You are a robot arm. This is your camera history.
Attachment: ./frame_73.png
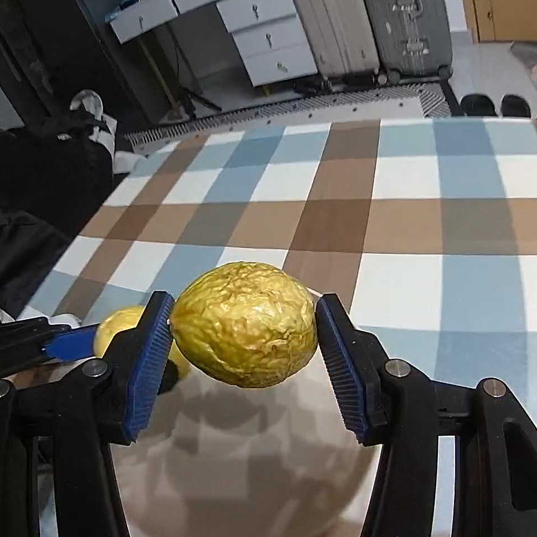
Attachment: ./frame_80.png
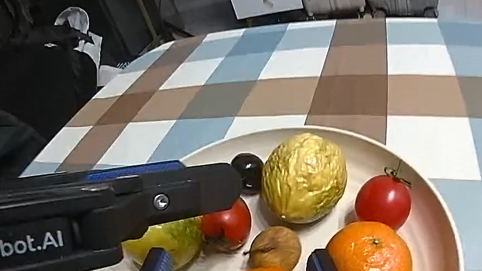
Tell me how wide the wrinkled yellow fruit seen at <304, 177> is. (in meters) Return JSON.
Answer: {"answer_m": 0.049}
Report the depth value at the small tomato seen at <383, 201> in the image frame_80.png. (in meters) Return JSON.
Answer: {"answer_m": 0.155}
